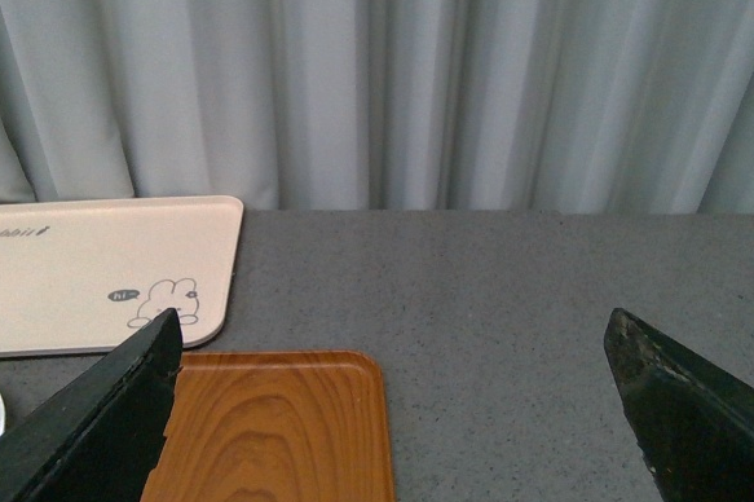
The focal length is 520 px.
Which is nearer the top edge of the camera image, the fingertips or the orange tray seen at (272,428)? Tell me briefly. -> The fingertips are closer to the top edge than the orange tray seen at (272,428).
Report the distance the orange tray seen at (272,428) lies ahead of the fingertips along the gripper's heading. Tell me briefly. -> About 18.1 centimeters.
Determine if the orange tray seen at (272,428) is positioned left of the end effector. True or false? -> True.
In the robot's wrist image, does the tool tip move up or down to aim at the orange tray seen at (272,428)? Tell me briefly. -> That's a move down.
